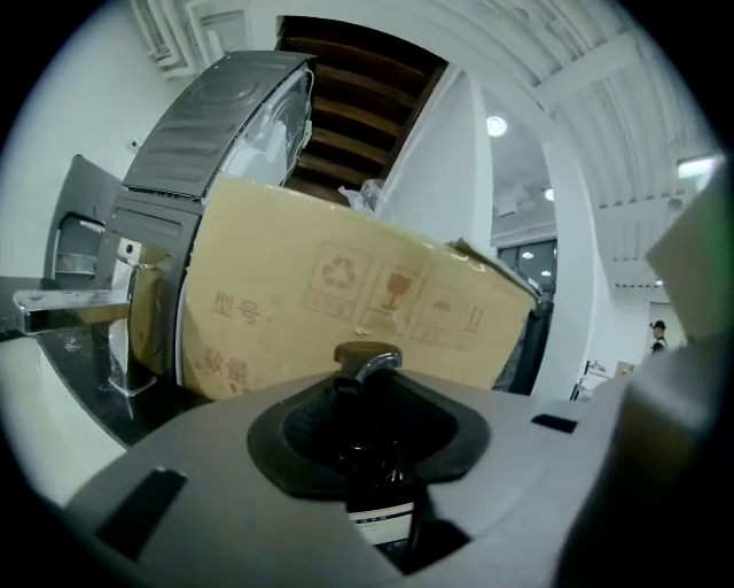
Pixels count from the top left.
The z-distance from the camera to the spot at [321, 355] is 17.2 cm.
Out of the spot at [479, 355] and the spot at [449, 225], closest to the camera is the spot at [479, 355].
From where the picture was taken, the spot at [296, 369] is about 16.9 cm away.
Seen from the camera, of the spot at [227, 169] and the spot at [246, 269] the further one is the spot at [227, 169].
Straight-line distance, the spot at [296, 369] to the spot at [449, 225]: 69.9 cm.
